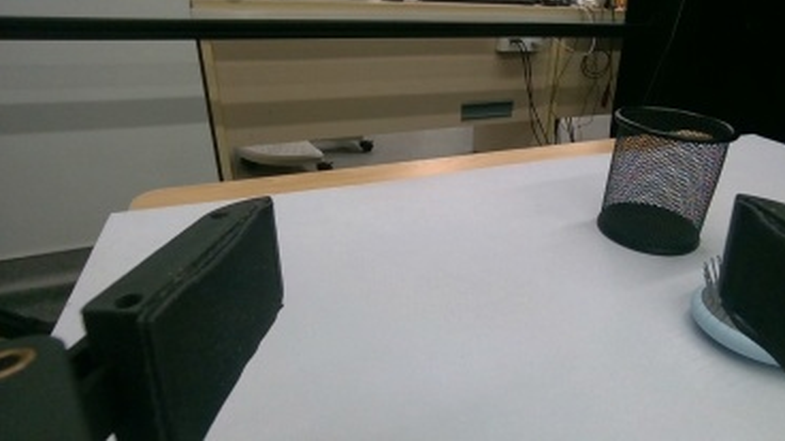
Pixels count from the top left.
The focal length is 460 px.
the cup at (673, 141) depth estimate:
325 millimetres
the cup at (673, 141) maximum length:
122 millimetres
